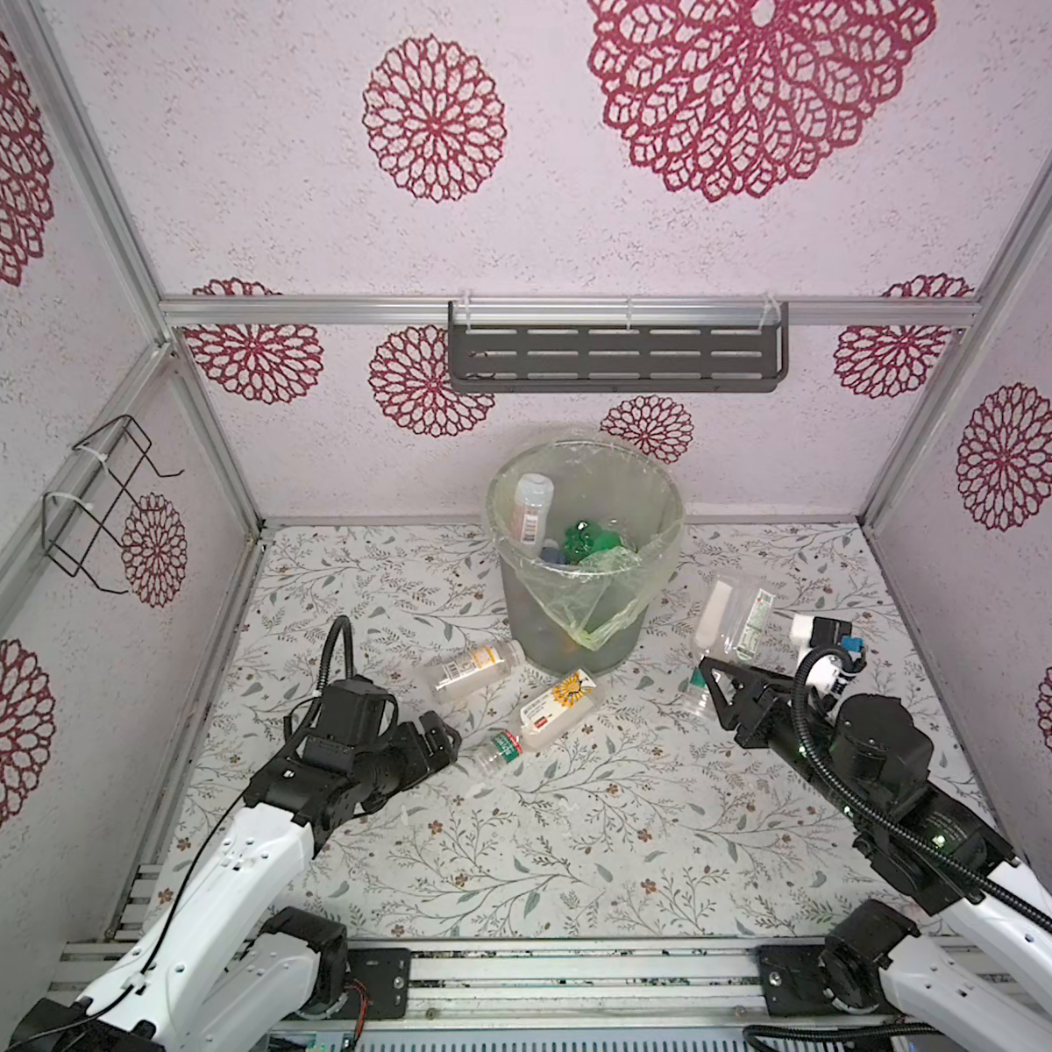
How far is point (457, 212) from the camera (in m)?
0.858
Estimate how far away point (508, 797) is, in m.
0.900
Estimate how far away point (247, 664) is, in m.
1.034
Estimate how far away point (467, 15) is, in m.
0.702
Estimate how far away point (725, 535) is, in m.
1.227
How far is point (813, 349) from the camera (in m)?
1.021
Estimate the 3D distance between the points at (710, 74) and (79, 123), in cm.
73.6
